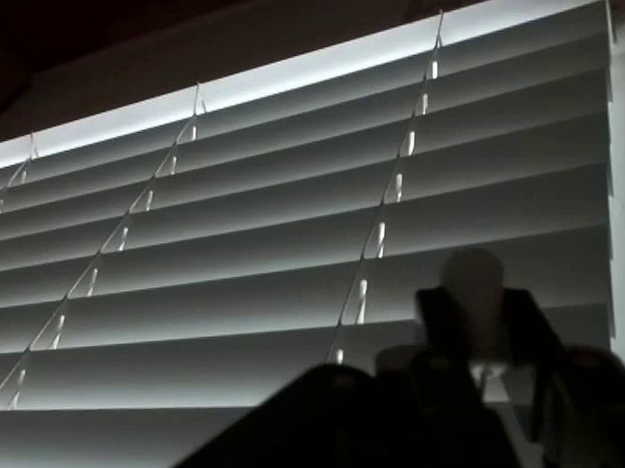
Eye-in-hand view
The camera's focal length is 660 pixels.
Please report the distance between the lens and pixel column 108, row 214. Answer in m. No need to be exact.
0.53 meters.
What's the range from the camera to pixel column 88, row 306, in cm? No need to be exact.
44 centimeters.
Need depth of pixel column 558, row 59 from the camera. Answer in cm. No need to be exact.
41 centimeters.
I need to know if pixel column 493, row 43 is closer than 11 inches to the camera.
No.
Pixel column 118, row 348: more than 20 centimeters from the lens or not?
Yes.
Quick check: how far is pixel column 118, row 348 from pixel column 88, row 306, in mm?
64 millimeters.
